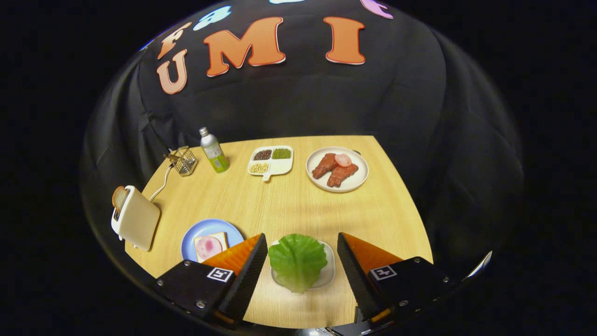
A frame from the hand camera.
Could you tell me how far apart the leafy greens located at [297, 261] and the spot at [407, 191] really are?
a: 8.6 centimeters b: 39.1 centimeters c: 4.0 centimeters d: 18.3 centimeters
b: 39.1 centimeters

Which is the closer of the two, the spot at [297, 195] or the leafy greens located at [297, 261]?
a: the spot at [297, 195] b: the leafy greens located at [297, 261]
b: the leafy greens located at [297, 261]

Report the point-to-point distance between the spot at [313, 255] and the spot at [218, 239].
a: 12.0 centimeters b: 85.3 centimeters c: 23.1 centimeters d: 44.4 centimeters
c: 23.1 centimeters

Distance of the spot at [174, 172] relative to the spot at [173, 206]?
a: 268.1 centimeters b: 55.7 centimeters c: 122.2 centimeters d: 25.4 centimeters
d: 25.4 centimeters

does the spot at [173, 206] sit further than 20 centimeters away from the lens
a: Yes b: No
a: Yes

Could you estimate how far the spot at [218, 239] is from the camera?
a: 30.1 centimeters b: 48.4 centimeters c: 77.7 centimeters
a: 30.1 centimeters

